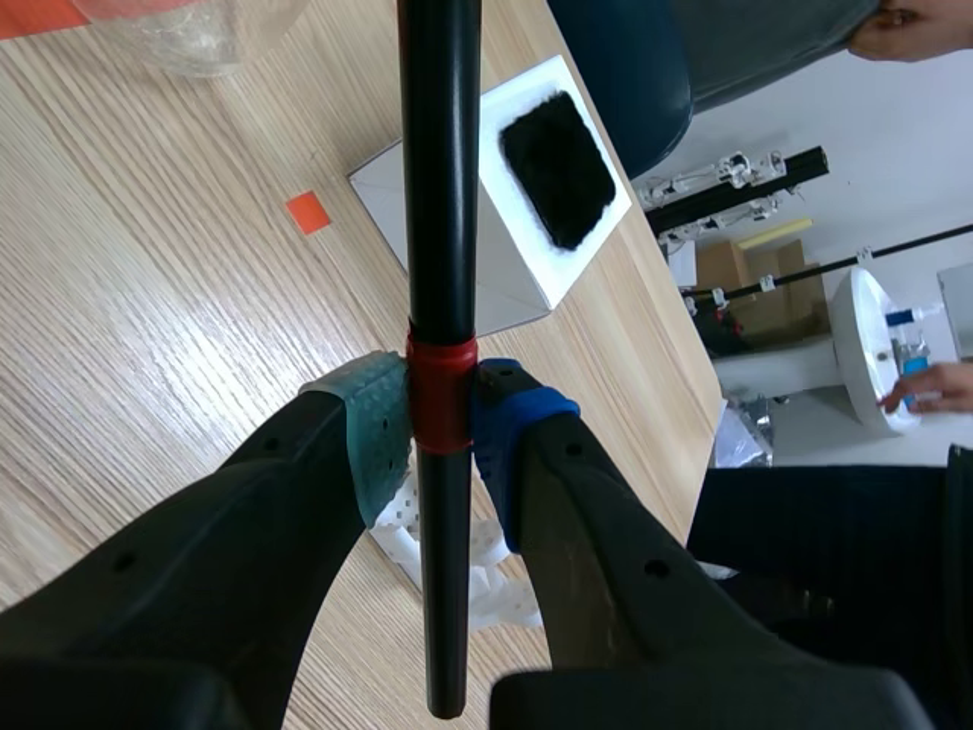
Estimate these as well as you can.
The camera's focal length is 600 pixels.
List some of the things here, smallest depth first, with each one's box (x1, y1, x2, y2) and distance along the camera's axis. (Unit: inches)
1. orange square: [286, 192, 330, 234]; 12.0 in
2. white box: [350, 56, 631, 335]; 12.5 in
3. dark blue chair: [549, 0, 693, 178]; 23.6 in
4. clear plastic bag: [713, 398, 774, 468]; 79.6 in
5. white sink: [829, 268, 921, 435]; 80.9 in
6. white box: [666, 240, 698, 289]; 92.1 in
7. cardboard box: [698, 240, 830, 348]; 92.4 in

